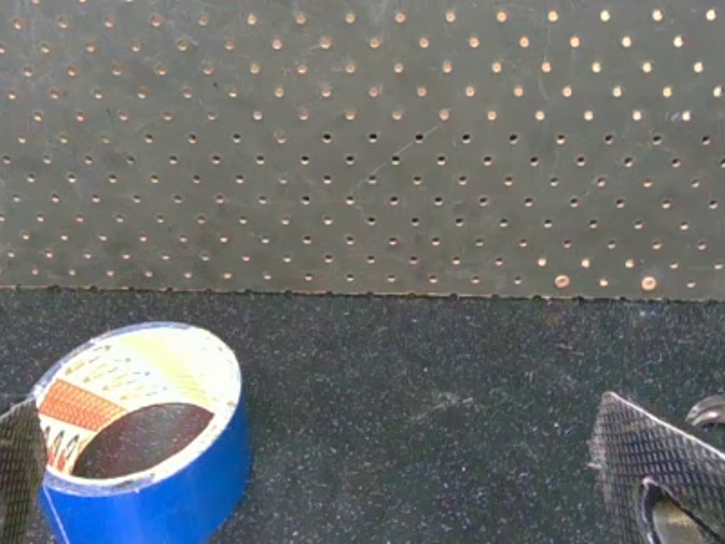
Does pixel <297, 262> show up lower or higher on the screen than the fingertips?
higher
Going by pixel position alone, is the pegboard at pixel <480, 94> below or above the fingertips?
above
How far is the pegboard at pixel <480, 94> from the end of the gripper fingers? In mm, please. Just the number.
248
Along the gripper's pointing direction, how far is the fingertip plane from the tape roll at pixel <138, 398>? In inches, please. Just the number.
5.7
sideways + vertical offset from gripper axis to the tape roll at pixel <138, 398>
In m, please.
left by 0.093 / down by 0.143
